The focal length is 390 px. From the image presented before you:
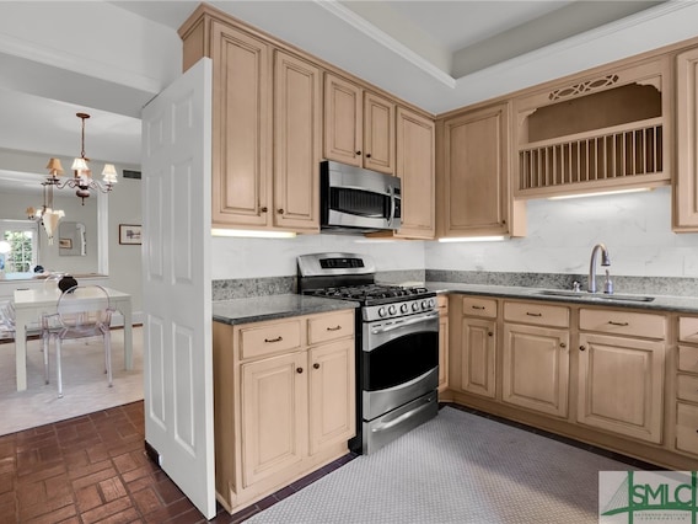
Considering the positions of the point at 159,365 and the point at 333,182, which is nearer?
the point at 159,365

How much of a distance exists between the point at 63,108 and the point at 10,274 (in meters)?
4.50

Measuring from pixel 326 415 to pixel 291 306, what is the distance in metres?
0.64

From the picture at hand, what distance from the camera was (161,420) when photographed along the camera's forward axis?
2139mm

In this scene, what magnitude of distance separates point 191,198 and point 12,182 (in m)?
8.00

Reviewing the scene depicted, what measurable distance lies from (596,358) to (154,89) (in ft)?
9.97

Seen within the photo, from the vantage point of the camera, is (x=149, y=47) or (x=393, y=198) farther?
(x=393, y=198)

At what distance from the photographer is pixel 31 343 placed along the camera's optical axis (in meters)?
5.14

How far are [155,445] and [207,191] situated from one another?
1.58 m

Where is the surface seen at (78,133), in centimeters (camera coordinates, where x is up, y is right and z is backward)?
(160, -339, -469)

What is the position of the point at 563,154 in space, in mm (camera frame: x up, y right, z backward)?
(796, 1581, -2947)

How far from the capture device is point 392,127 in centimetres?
310

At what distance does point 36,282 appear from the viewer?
20.4 ft

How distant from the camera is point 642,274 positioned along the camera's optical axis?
109 inches

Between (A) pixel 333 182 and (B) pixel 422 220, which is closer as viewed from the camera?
(A) pixel 333 182

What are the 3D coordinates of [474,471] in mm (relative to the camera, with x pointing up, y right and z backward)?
(-1160, 693, -2181)

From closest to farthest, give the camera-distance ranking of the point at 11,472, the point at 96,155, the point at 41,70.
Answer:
the point at 41,70
the point at 11,472
the point at 96,155

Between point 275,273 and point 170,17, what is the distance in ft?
5.21

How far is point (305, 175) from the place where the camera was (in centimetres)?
243

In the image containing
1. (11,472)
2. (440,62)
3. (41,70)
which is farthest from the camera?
(440,62)

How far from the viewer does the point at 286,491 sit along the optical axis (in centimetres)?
199

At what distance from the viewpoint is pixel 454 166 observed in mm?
3450

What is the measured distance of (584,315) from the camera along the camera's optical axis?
8.21 feet
